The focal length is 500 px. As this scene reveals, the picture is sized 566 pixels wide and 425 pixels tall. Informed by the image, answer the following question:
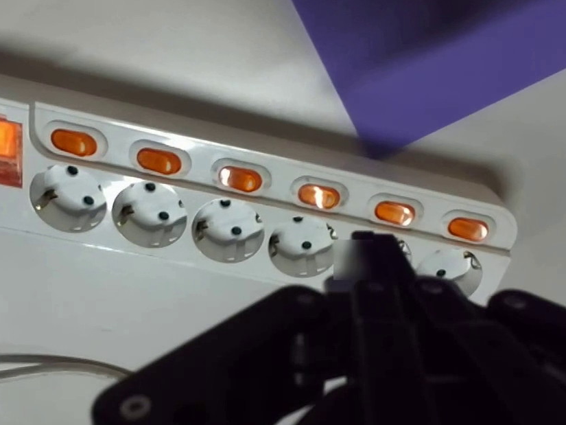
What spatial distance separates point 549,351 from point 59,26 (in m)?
0.262

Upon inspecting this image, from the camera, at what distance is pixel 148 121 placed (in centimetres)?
25.5

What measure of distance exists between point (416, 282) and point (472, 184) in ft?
0.584

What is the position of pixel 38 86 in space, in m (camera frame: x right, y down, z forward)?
(-0.126, -0.064, 0.259)

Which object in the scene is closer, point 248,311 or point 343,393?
point 343,393

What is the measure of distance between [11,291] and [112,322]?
6.8 cm

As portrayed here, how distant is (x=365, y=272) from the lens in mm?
142

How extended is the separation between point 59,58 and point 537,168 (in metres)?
0.277

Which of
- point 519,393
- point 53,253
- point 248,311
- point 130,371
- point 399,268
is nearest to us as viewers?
point 519,393

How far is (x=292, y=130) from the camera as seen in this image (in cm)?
28.6

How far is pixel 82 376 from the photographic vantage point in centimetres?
37.1

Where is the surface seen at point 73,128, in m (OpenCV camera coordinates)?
(-0.103, -0.041, 0.247)

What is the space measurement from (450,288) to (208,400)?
71mm

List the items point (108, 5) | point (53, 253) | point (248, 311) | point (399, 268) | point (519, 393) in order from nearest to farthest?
1. point (519, 393)
2. point (248, 311)
3. point (399, 268)
4. point (108, 5)
5. point (53, 253)

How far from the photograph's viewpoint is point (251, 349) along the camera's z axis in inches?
3.98

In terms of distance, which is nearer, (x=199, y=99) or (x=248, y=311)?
(x=248, y=311)

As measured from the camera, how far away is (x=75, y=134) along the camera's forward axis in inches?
9.75

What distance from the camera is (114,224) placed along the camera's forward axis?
271 millimetres

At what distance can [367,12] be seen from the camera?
0.256 meters

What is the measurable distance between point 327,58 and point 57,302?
238mm

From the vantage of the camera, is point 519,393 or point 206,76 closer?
point 519,393

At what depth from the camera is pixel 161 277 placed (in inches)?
13.04

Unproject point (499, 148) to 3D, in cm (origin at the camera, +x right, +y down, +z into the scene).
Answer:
(12.5, -3.7, 29.1)
